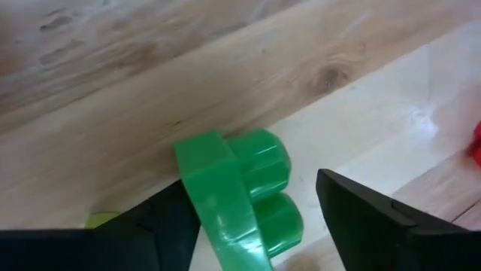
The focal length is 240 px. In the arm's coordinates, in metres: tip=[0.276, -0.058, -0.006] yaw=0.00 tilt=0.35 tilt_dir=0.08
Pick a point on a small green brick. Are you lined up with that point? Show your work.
Small green brick: at (239, 197)
Spot straight below the gripper: (264, 180)
Offset right in the image ~ -0.022 m
Offset up in the image ~ 0.012 m (measured parallel to the ground, though from here the point appears below the landing spot)
Image right, in the arm's axes = (cos(yaw), sin(yaw)) = (cos(0.00), sin(0.00)) = (1.000, 0.000)
Image up, in the arm's axes = (-sin(yaw), cos(yaw)) = (0.000, 1.000)
Move = offset right * image right + offset up * image up = -0.022 * (1.000, 0.000) + 0.012 * (0.000, 1.000) = (-0.022, 0.012) m
New position = tip + move = (0.276, -0.058) + (-0.022, 0.012) = (0.254, -0.046) m
Length of the move = sqrt((-0.022)**2 + 0.012**2) = 0.025 m
Lined up (within 0.02 m)? 0.025 >= 0.02, so no
